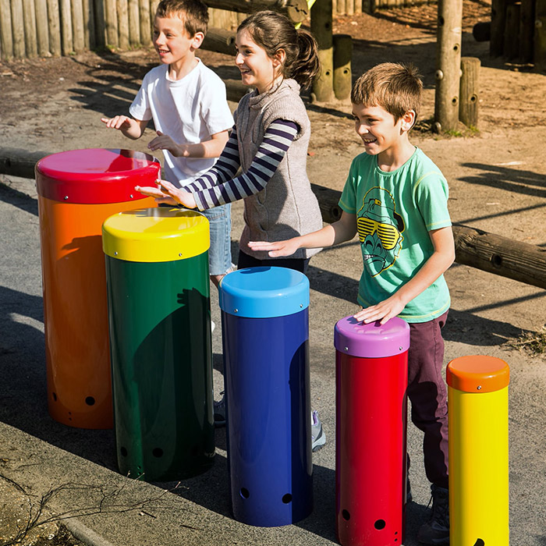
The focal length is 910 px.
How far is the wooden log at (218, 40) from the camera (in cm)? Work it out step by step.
Opposite edges: (202, 42), (235, 49)
Real size ≈ 36.2 cm
Apparent size = √((235 − 202)² + (49 − 42)²) = 34 px
Distance from the camera = focal length × real size / apparent size = 910 × 36.2 / 34 = 968.9 cm
